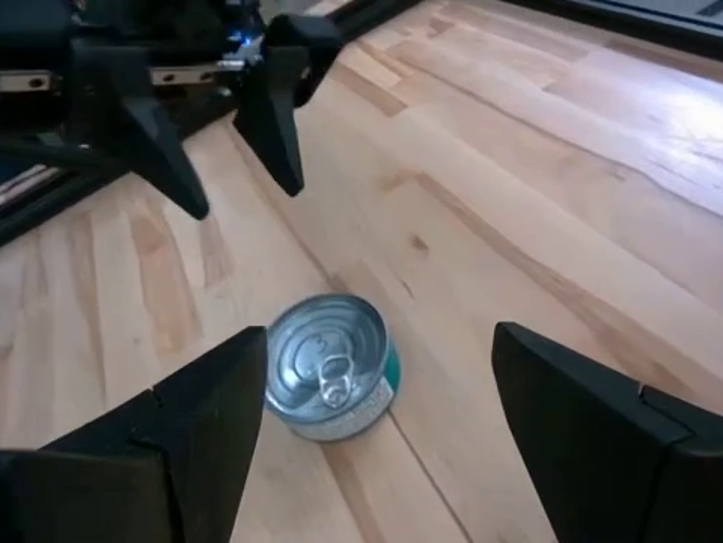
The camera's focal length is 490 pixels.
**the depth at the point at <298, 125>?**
Maybe 53.5 centimeters.

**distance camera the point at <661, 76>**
Looks like 39.8 centimeters.

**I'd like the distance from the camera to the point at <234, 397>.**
About 8.1 centimeters.

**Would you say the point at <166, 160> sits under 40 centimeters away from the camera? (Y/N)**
Y.

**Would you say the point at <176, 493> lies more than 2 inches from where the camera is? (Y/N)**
Y.

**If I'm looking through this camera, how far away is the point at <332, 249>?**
Roughly 39.1 centimeters from the viewpoint.

